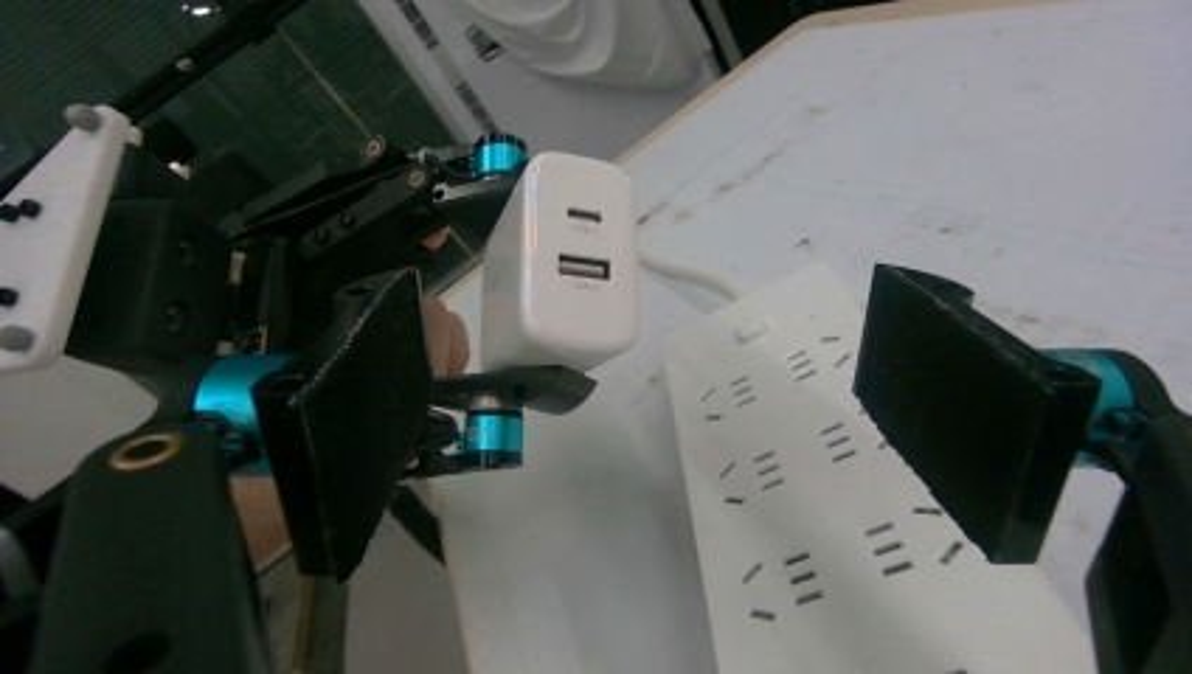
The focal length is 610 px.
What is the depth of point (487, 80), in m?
1.723
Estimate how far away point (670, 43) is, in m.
1.731
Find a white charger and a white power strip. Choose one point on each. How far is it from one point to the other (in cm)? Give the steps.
White charger: pixel (560, 254), depth ≈ 14.2 cm
White power strip: pixel (856, 588), depth ≈ 16.8 cm
Gap across the image ≈ 11.9 cm
Depth gap = 16.8 − 14.2 = 2.6 cm
Straight-line distance = √(gap across the image² + depth gap²) = √(11.9² + 2.6²) = 12.2 cm
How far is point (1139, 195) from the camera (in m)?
0.249
